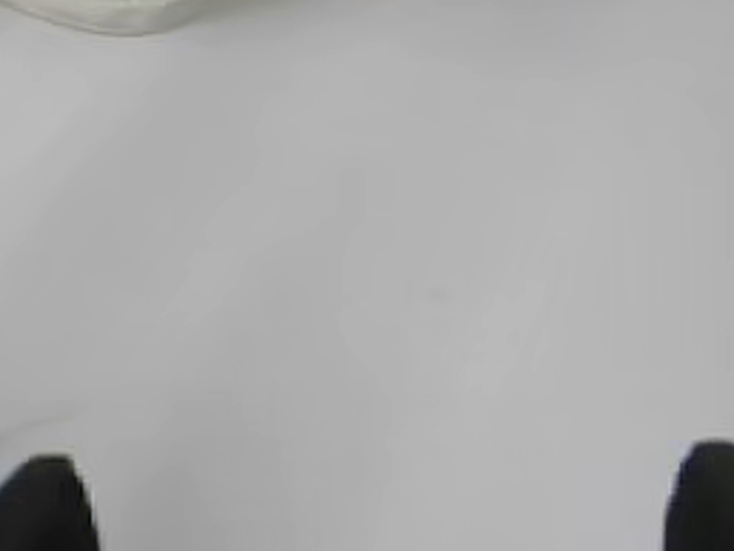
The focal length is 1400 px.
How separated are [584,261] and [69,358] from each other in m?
0.15

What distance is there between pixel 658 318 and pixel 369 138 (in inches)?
4.26

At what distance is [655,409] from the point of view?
0.39 metres

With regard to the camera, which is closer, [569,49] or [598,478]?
[598,478]

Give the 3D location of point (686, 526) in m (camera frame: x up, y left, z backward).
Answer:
(-0.020, -0.025, -0.110)

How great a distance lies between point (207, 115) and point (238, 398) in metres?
0.10

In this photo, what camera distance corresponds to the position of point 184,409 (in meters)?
0.39

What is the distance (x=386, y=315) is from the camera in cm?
40.7

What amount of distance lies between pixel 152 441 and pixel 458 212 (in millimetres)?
115

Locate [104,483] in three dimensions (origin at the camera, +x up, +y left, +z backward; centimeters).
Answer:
(-5.6, 7.1, -37.9)

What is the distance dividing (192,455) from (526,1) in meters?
0.20

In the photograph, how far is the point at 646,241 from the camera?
41.8cm

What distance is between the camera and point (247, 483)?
0.38 metres

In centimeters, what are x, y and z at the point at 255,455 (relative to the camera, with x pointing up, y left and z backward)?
(-4.9, 3.0, -38.3)

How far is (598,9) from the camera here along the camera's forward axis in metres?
0.47

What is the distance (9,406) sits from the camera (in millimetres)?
394

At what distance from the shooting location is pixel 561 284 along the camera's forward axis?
41.1cm

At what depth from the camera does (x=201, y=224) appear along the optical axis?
0.43 metres

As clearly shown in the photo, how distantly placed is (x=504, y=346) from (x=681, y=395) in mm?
51
